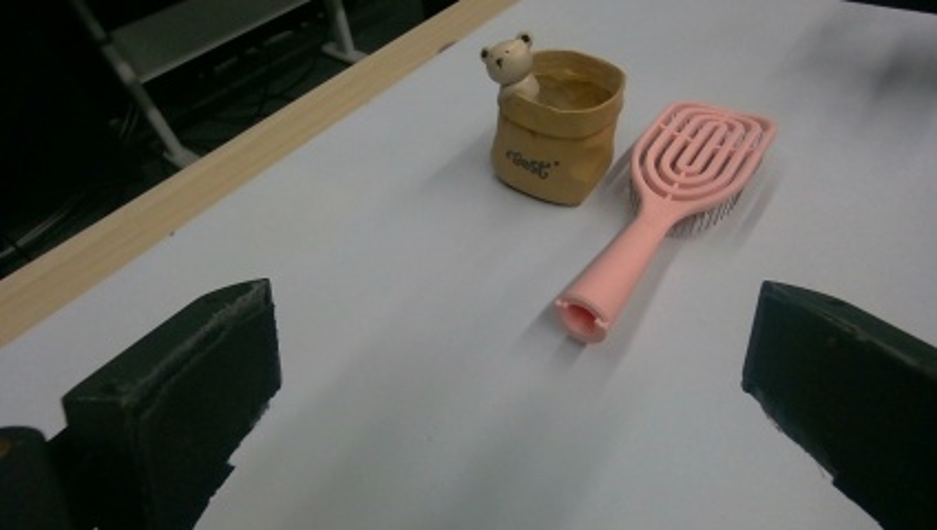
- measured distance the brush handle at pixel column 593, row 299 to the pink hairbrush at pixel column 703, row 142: 16cm
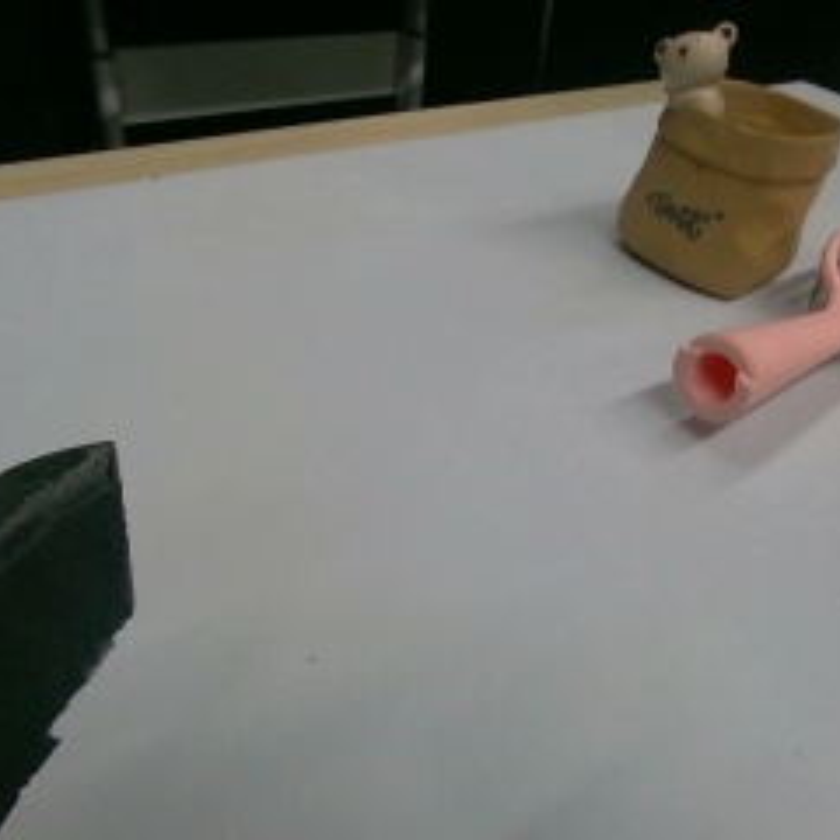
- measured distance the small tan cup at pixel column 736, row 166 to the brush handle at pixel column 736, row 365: 11cm
